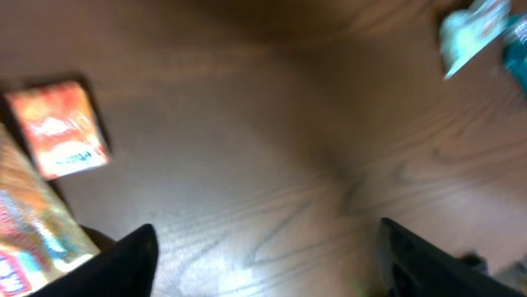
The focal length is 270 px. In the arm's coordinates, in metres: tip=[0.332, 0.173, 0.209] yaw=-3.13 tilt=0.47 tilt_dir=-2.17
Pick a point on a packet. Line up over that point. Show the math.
Packet: pixel (52, 107)
Spot straight below the gripper: (208, 170)
Offset right in the image ≈ -0.133 m
Offset up in the image ≈ 0.063 m
Image right, in the arm's axes = (cos(yaw), sin(yaw)) = (cos(-3.13), sin(-3.13)) = (-1.000, -0.012)
Image up, in the arm's axes = (-sin(yaw), cos(yaw)) = (0.012, -1.000)
Move = offset right × image right + offset up × image up = -0.133 × (-1.000, -0.012) + 0.063 × (0.012, -1.000) = (0.134, -0.061) m
New position = tip + move = (0.332, 0.173) + (0.134, -0.061) = (0.466, 0.112) m
Length of the move = √(0.134² + (-0.061)²) = 0.147 m
Lined up before moving (within 0.02 m)? 0.147 ≥ 0.02, so no
